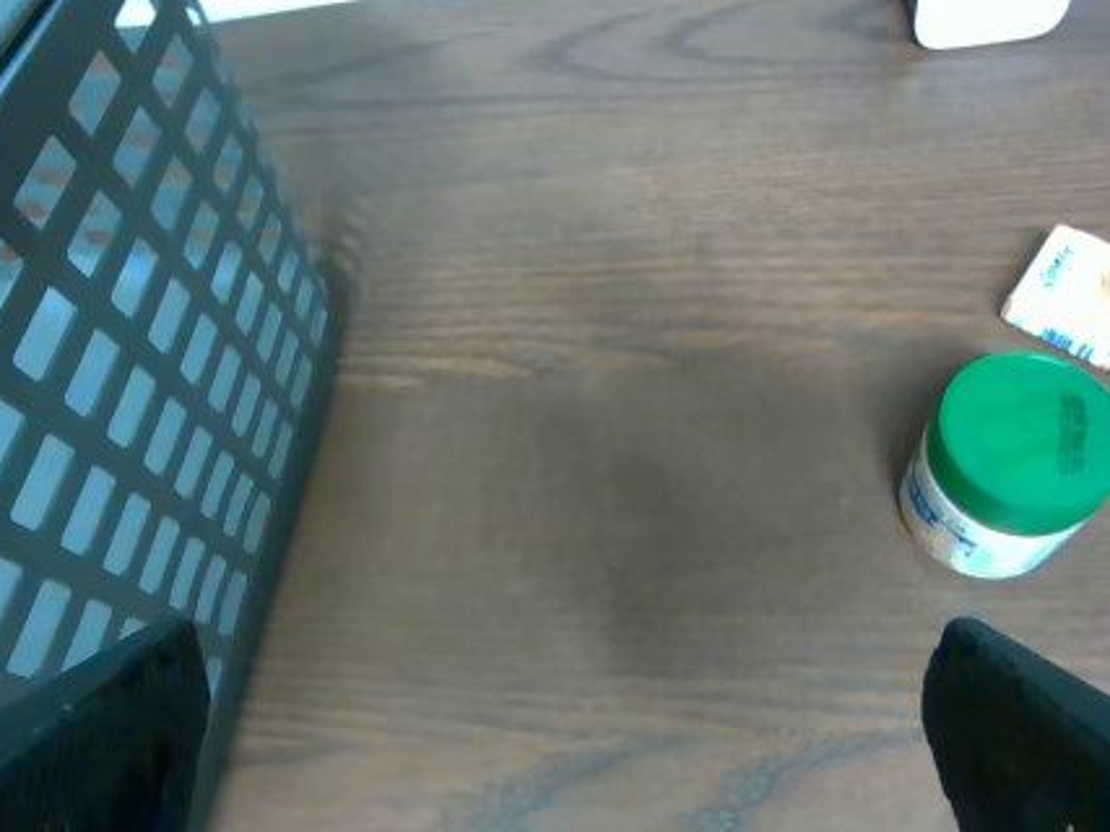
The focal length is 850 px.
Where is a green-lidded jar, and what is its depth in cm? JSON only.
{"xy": [1017, 466], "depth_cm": 30.3}
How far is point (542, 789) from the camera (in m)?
0.35
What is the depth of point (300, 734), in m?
0.38
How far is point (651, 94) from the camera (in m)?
0.54
